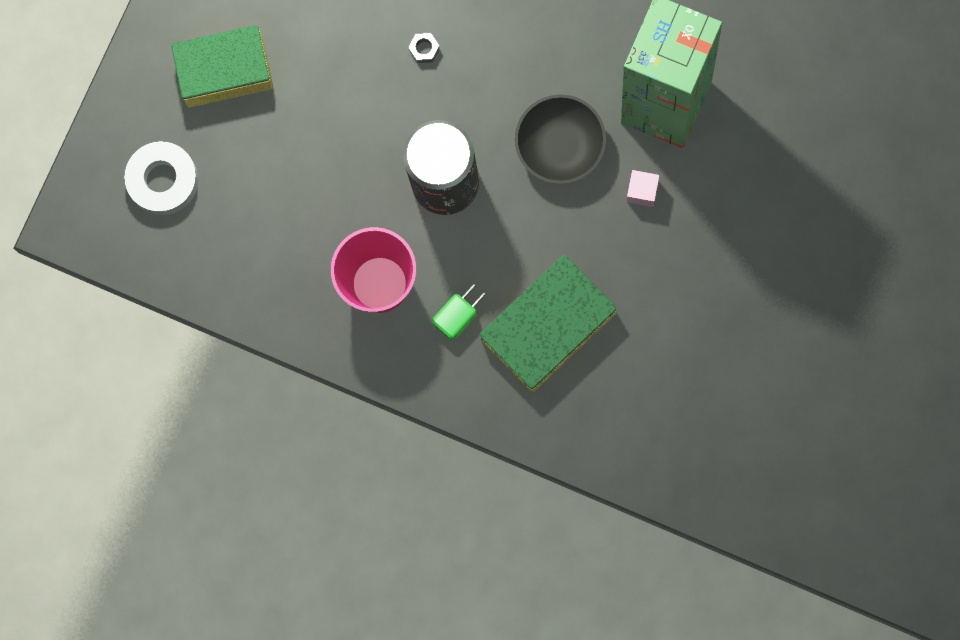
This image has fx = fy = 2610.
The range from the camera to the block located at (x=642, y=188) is 2.50 m.
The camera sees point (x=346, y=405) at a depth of 3.30 m.
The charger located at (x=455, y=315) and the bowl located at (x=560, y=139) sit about 0.20 m from each other.
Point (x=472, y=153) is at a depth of 2.42 m.
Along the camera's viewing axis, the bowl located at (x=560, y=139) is 2.54 m out.
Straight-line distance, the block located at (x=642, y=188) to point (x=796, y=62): 0.20 m.
